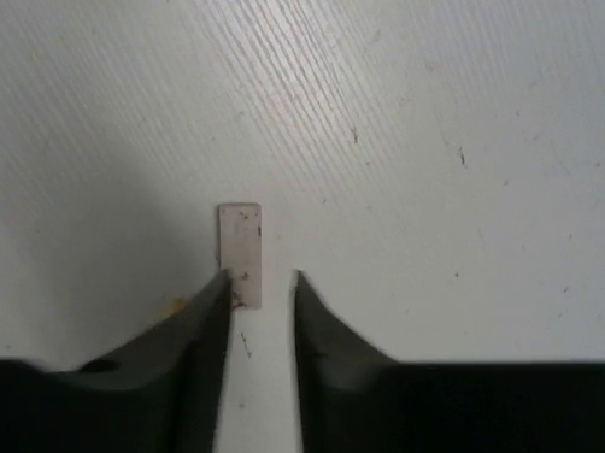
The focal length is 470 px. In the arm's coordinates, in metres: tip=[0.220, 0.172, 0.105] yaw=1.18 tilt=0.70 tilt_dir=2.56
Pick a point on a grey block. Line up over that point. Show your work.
Grey block: pixel (240, 239)
Spot straight below the gripper: (241, 226)
Offset right in the image ≈ 0.000 m
Offset up in the image ≈ -0.007 m
Image right, in the arm's axes = (cos(yaw), sin(yaw)) = (cos(1.18), sin(1.18)) = (0.381, 0.925)
Image up, in the arm's axes = (-sin(yaw), cos(yaw)) = (-0.925, 0.381)
Move = offset right × image right + offset up × image up = 0.000 × (0.381, 0.925) + (-0.007) × (-0.925, 0.381) = (0.006, -0.003) m
Target = tip + move = (0.220, 0.172) + (0.006, -0.003) = (0.226, 0.169) m
Length of the move = √(0.006² + (-0.003)²) = 0.007 m
Lined up to begin with (within 0.02 m)? 0.007 < 0.02, so yes
